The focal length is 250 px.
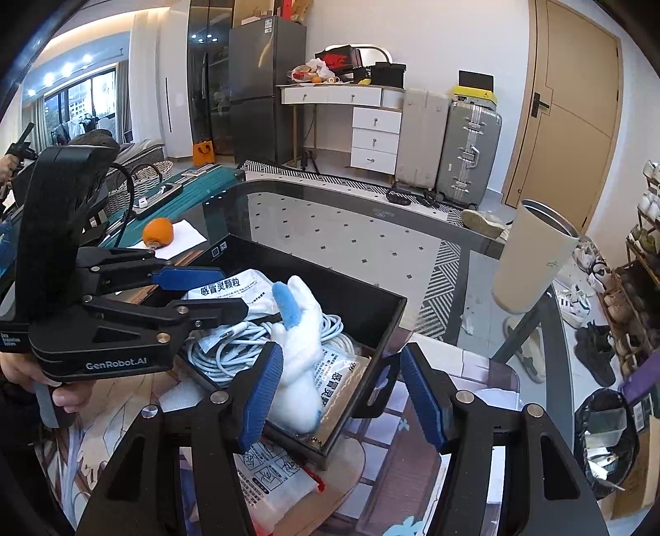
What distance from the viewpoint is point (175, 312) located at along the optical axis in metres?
0.118

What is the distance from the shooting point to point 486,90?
1036mm

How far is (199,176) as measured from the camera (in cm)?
61.6

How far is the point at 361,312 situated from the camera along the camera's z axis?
0.198 metres

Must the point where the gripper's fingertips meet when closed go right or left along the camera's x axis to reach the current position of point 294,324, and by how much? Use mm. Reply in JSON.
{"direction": "left", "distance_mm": 33}

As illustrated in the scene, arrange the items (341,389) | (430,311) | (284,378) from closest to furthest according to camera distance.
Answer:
(284,378), (341,389), (430,311)

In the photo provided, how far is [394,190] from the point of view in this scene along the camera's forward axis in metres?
1.637

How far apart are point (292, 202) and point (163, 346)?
418 mm

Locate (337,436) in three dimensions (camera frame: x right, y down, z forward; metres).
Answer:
(-0.002, 0.071, 0.104)

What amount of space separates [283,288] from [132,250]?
13.6 cm

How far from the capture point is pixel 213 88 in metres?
1.717

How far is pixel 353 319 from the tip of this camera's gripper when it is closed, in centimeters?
7.8

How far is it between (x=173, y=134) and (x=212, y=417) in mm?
3640

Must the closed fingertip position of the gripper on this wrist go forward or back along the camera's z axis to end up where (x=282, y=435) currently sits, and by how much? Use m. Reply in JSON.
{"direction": "back", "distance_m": 0.024}

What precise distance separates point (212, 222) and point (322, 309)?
1.031 ft

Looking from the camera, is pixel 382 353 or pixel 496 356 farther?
pixel 496 356

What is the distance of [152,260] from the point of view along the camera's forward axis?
15.3cm

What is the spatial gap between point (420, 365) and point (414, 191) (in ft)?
5.789

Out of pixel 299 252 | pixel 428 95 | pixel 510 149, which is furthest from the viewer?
pixel 510 149

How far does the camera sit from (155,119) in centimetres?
210.4

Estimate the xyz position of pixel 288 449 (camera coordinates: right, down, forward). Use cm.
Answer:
(-3.4, 10.3, 13.3)

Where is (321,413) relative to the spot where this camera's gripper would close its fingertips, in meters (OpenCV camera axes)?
(-0.014, 0.040, 0.010)

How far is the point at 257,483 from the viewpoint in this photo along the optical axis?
0.102m

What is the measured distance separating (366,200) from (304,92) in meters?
1.650

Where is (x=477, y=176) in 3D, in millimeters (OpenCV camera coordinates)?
(875, -709, 1360)

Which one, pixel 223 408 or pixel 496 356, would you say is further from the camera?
pixel 496 356

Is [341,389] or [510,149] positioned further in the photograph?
[510,149]
